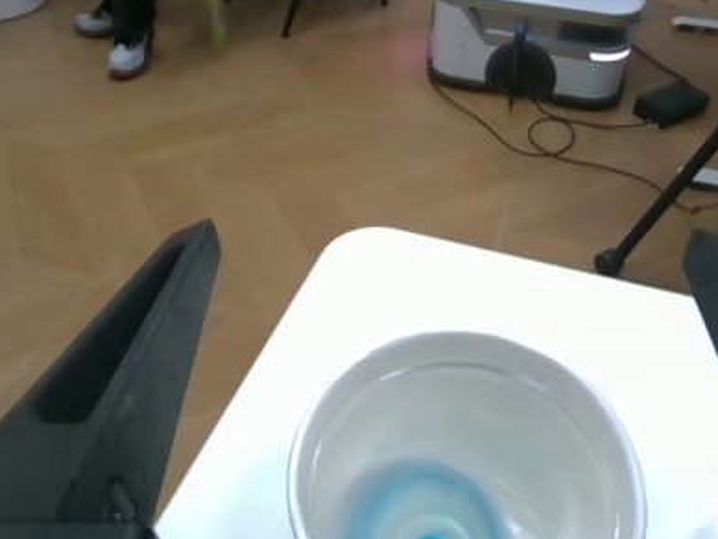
Question: Estimate the distance between the camera and the point at <294, 93>. I need it in cm.
Answer: 180 cm or so.

Question: Depth estimate for the point at <687, 10>, please. I need it in cm.
Answer: The point at <687, 10> sits about 218 cm away.

Question: How far is the point at <261, 423> from the point at <8, 65> (cm)?
Answer: Best guess: 218 cm.

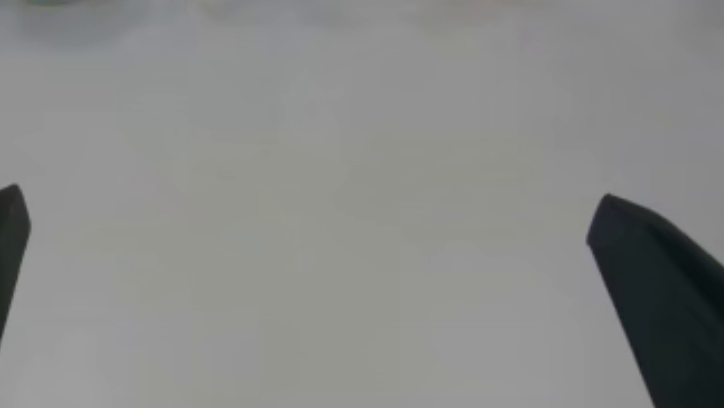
Question: Estimate the distance between the camera and the point at <63, 30>. I need it in cm.
Answer: 45 cm or so.

Question: Depth estimate for the point at <613, 177>, please. I need it in cm.
Answer: The point at <613, 177> sits about 38 cm away.

Question: How far is the point at <295, 81> from the point at <295, 103> (cm)?
Answer: Best guess: 2 cm.

